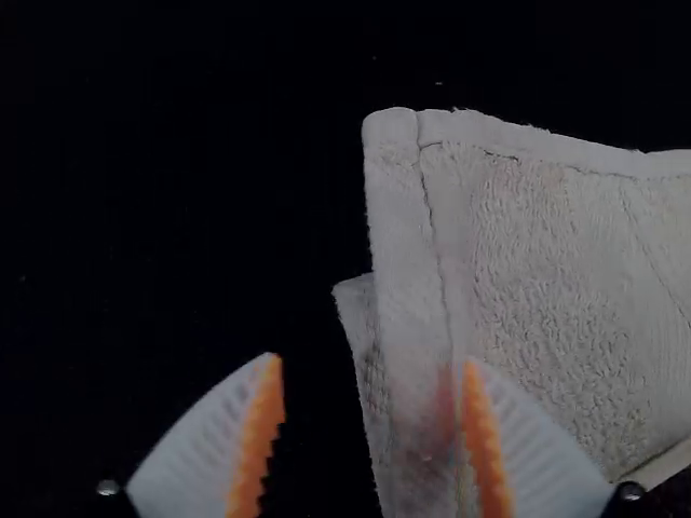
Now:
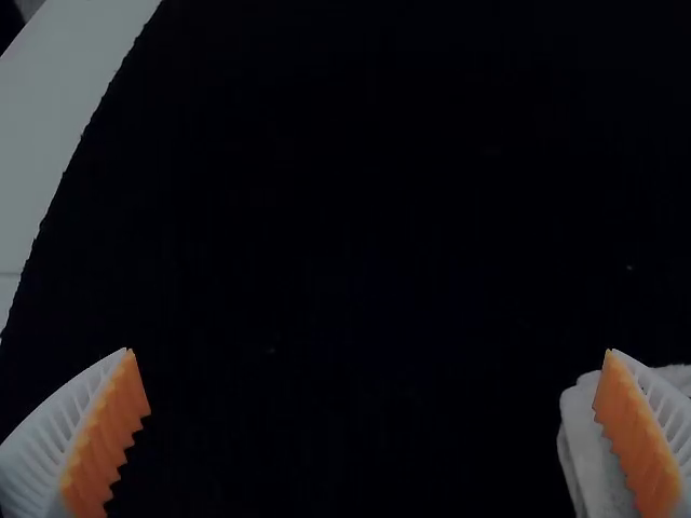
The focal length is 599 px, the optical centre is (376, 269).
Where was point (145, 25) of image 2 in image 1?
out of view
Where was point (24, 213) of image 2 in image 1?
out of view
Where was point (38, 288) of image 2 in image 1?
out of view
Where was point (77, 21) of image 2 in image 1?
out of view
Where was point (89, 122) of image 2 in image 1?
out of view
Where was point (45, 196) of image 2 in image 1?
out of view
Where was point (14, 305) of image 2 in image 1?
out of view
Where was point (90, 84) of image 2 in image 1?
out of view
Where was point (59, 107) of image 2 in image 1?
out of view
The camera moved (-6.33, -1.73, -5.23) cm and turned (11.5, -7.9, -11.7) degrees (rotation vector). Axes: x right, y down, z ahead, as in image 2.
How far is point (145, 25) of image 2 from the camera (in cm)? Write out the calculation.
Same point in image 1: out of view, so can't triangulate
Estimated depth ≈ 43.7 cm
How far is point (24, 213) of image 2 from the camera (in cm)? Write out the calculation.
Same point in image 1: out of view, so can't triangulate
Estimated depth ≈ 30.9 cm
